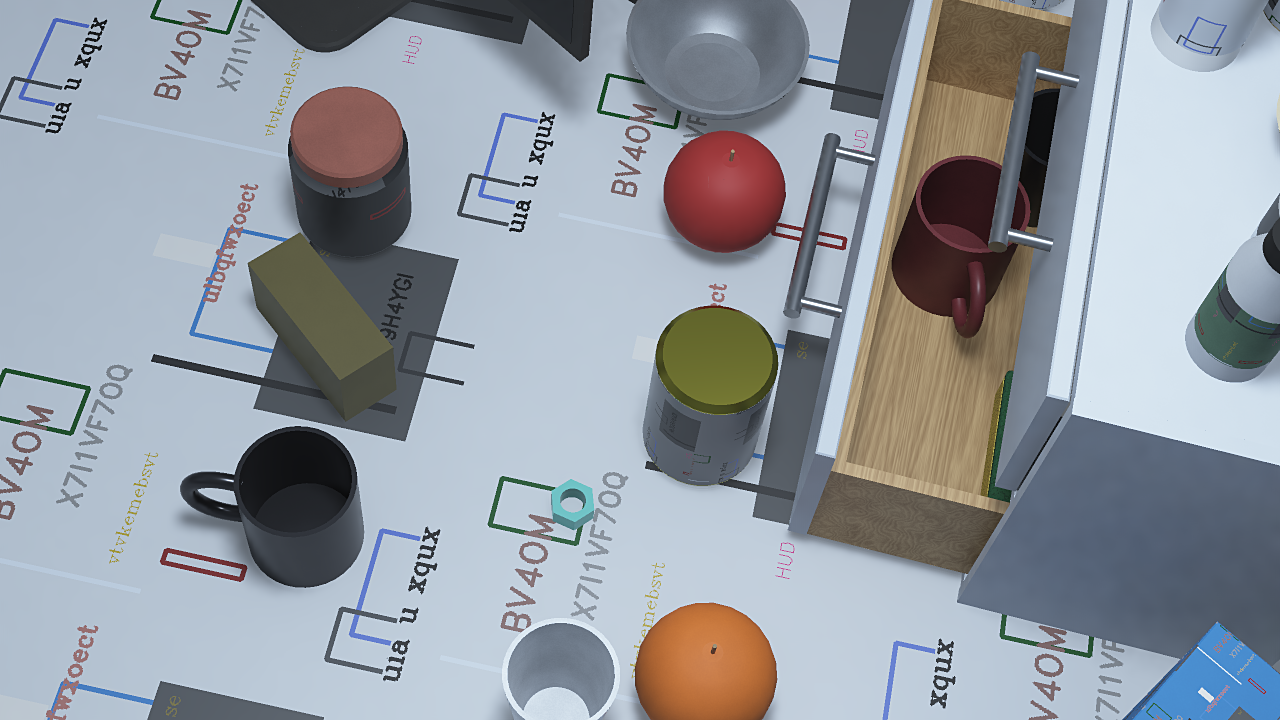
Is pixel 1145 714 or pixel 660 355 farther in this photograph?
pixel 660 355

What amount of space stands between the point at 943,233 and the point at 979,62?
13.2 centimetres

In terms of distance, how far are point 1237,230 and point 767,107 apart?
0.391 metres

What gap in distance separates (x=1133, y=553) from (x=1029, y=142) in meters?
0.345

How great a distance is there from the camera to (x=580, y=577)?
1181mm

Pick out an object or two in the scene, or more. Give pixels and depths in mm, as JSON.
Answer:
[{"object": "can", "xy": [708, 394], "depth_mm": 1123}]

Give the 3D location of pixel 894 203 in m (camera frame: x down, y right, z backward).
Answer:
(-0.099, 0.161, -1.206)

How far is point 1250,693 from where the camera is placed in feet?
3.113

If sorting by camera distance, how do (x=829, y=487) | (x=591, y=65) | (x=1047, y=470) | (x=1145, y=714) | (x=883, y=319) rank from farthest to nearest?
(x=591, y=65) → (x=883, y=319) → (x=829, y=487) → (x=1047, y=470) → (x=1145, y=714)

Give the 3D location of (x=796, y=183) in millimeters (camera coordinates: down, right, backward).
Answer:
(-123, 109, -1332)

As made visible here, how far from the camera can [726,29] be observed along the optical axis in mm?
1382

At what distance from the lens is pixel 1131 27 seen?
3.550 ft

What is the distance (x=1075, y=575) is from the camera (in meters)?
1.118

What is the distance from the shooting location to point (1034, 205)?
128.5 cm

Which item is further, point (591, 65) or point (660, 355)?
point (591, 65)

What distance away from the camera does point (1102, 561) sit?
1.094 metres

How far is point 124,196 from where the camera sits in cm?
128.6

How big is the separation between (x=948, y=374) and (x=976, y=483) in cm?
7.9
